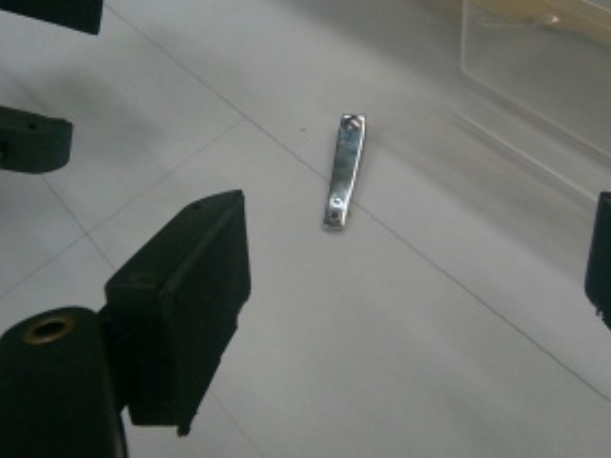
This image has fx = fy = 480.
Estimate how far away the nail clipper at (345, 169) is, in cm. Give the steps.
True span ~ 5.6 cm
Opposite edges: (336, 230), (354, 113)
Span in the image = sqrt((354 - 336)**2 + (230 - 113)**2) = 118 px
Distance from the camera = focal length * true span / span in the image = 480 * 5.6 / 118 = 22.8 cm
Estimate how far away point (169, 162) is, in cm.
23.2
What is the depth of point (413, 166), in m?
0.219
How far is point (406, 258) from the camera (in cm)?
19.5
